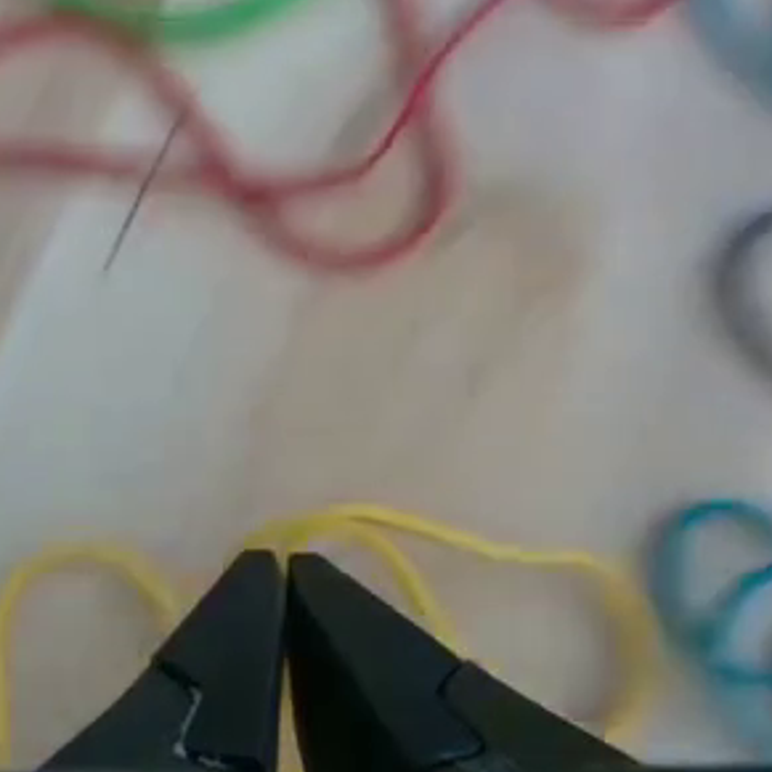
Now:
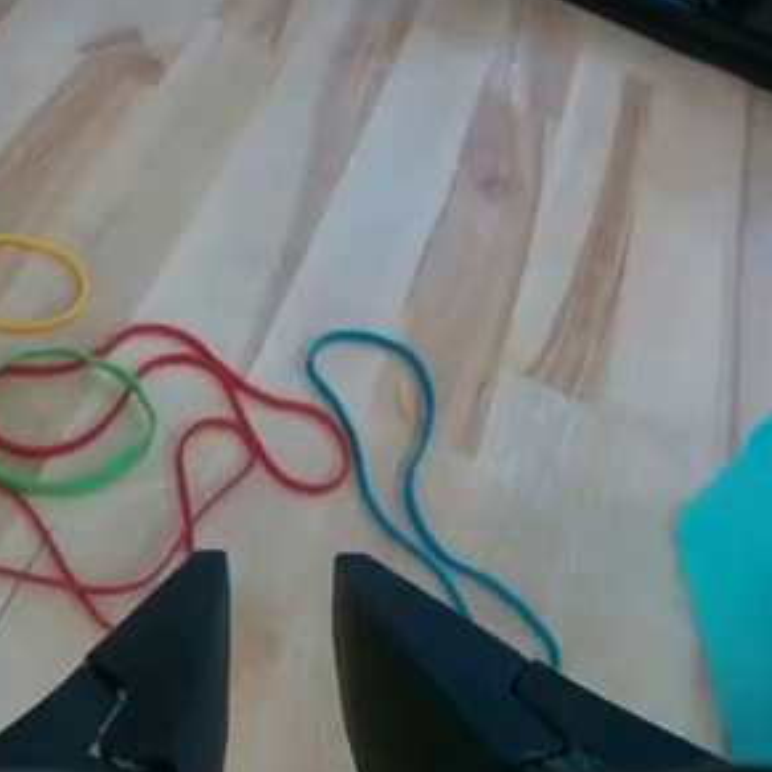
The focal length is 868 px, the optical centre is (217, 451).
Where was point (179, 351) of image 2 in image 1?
out of view
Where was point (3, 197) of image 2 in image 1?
out of view
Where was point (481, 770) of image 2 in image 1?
on the gripper
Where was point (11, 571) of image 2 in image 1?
[132, 169]
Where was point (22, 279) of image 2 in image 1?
out of view
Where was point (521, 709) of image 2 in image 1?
on the gripper
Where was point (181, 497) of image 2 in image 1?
[401, 39]
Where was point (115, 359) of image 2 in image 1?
out of view
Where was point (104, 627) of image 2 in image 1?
[294, 252]
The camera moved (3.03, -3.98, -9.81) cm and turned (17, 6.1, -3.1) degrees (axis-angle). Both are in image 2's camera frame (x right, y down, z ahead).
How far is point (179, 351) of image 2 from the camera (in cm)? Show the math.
In image 1: out of view, so can't triangulate
Depth by eye ≈ 30.5 cm
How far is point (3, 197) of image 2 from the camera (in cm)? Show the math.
In image 1: out of view, so can't triangulate
Depth by eye ≈ 32.4 cm
